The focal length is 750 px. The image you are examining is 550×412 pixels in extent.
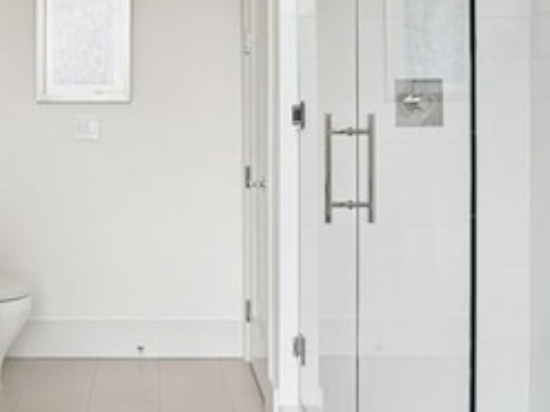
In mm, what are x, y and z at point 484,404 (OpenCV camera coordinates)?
(481, 464, 1971)

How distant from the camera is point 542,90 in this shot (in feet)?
7.56

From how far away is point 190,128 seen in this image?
3454 mm

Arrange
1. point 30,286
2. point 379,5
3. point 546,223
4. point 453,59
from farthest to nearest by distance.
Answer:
point 30,286, point 546,223, point 379,5, point 453,59

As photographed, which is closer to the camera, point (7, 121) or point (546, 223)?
point (546, 223)

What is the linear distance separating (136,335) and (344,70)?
6.16 ft

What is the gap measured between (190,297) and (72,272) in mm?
561

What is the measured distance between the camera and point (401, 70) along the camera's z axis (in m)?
1.78

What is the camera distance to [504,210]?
2.22 m

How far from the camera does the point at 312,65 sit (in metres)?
2.45

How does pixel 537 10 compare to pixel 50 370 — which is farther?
pixel 50 370

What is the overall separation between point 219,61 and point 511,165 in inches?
62.6

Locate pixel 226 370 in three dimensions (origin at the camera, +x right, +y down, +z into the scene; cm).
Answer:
(-23, 72, 342)

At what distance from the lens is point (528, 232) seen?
2267 millimetres

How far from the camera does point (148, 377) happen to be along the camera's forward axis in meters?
3.27

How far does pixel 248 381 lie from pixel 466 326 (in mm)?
1855

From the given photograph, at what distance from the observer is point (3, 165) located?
3.34 meters

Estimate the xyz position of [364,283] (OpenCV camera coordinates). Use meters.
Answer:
(0.22, 0.20, 2.07)

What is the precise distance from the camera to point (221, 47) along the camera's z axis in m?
3.43

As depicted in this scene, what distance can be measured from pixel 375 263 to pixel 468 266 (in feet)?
1.62

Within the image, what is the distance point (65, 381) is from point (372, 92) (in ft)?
6.38

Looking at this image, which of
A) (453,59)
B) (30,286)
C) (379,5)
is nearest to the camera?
(453,59)

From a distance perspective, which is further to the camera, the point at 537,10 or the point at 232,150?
the point at 232,150
